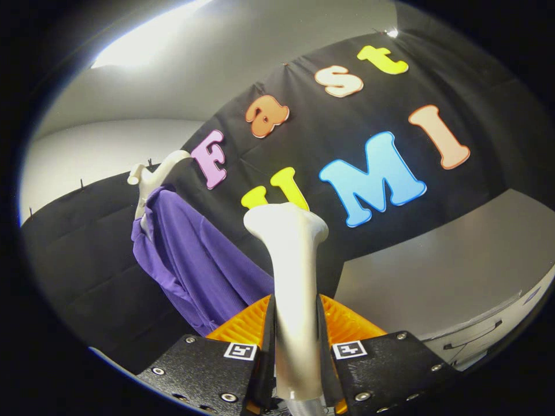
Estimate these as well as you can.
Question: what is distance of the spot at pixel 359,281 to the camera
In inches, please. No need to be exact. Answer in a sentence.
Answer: In camera coordinates, the spot at pixel 359,281 has a depth of 14 in.

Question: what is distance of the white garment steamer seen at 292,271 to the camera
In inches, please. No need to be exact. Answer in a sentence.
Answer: In camera coordinates, the white garment steamer seen at 292,271 has a depth of 5 in.

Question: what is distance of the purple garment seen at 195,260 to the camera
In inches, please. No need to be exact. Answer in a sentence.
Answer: In camera coordinates, the purple garment seen at 195,260 has a depth of 13 in.

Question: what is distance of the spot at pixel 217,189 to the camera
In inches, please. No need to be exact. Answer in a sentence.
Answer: In camera coordinates, the spot at pixel 217,189 has a depth of 38 in.

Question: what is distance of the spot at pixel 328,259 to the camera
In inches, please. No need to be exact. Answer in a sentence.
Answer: In camera coordinates, the spot at pixel 328,259 has a depth of 30 in.

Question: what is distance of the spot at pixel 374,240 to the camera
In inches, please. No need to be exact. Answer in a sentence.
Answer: In camera coordinates, the spot at pixel 374,240 has a depth of 26 in.

